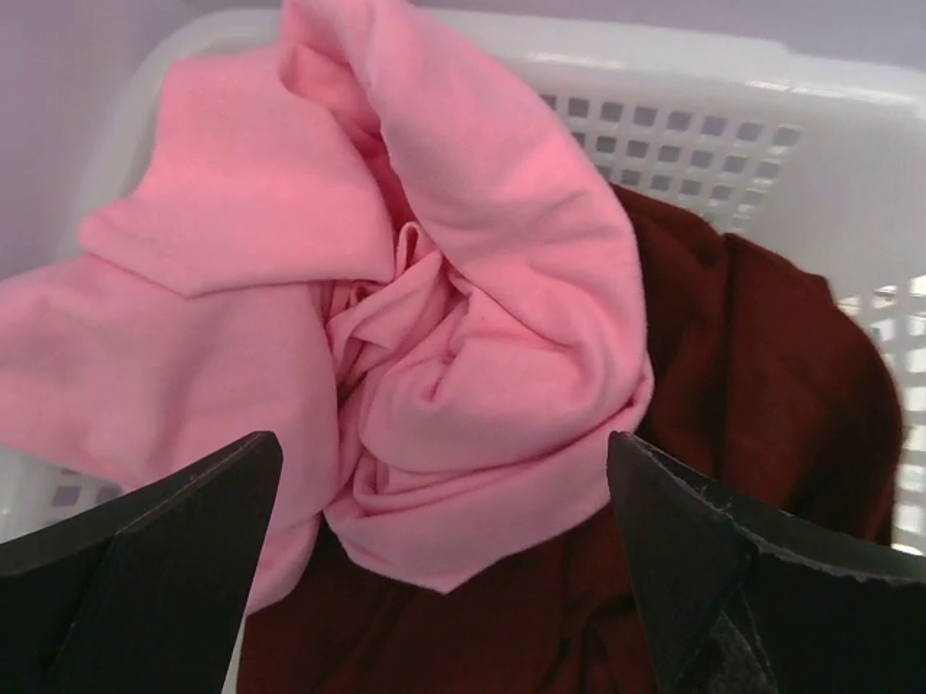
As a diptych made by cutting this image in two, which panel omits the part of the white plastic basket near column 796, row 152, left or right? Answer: Left.
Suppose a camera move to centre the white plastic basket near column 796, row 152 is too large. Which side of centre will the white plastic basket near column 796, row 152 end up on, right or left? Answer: Left.
